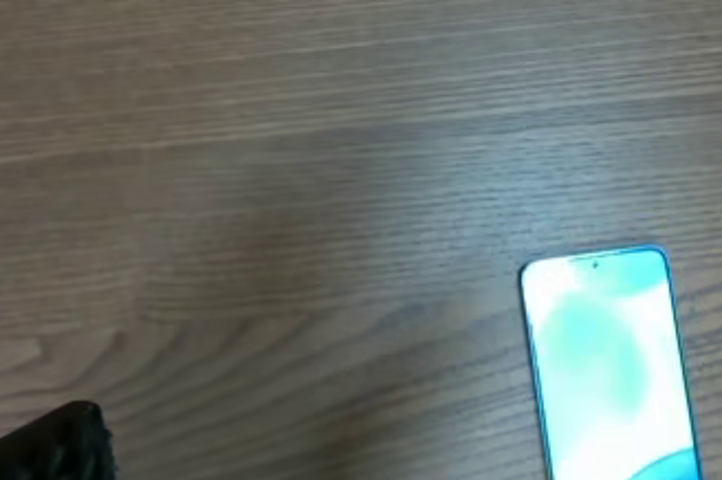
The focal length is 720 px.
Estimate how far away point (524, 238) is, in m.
0.367
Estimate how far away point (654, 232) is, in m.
0.372
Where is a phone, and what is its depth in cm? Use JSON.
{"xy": [599, 296], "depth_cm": 35.7}
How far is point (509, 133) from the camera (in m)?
0.373
